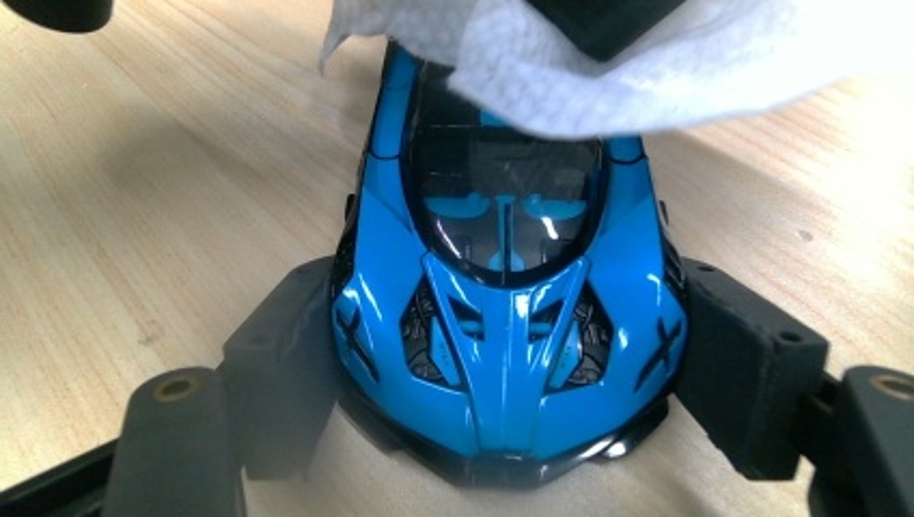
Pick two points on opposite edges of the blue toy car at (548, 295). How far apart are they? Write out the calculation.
True size ≈ 5.9 cm
Endpoints: (340, 240), (684, 331)
Size in the image = sqrt((684 - 340)^2 + (331 - 240)^2) = 356 px
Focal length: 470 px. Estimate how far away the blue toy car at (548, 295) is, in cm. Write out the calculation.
Depth = focal length * true size / size in the image = 470 * 5.9 / 356 = 7.8 cm
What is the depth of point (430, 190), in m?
0.085
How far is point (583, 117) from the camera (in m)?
0.072
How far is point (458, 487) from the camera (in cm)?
9.0
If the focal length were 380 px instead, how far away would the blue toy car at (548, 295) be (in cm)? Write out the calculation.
Depth = focal length * true size / size in the image = 380 * 5.9 / 356 = 6.3 cm
